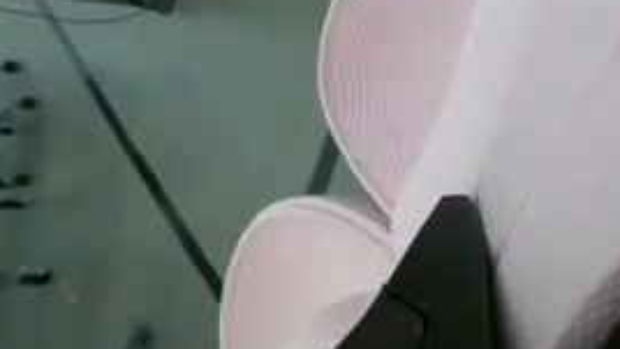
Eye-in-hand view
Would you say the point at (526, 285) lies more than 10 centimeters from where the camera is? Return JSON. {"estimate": false}
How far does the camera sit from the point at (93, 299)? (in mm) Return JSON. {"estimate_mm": 3122}
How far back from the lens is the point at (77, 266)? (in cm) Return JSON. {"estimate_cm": 325.2}
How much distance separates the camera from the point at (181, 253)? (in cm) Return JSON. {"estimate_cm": 254.0}
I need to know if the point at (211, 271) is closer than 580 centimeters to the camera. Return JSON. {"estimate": true}
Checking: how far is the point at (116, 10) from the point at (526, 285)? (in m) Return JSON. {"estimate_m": 3.053}
